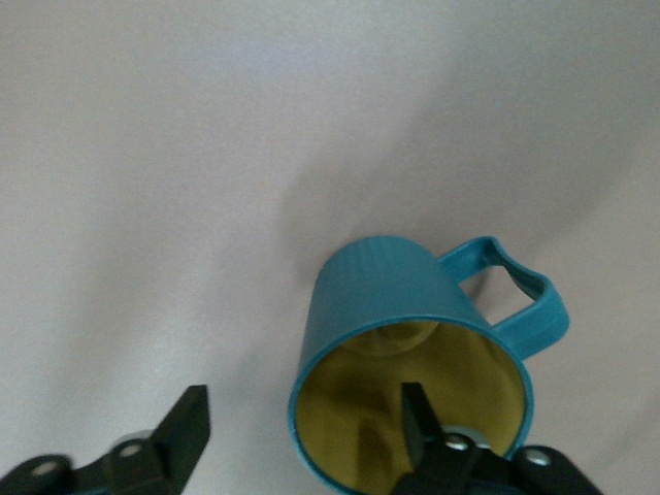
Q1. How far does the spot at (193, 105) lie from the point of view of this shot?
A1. 19.2 centimeters

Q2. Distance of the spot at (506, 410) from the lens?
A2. 14.6 centimeters

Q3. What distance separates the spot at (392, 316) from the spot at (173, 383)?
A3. 17.7 centimeters

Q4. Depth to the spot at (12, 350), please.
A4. 23.3 centimeters

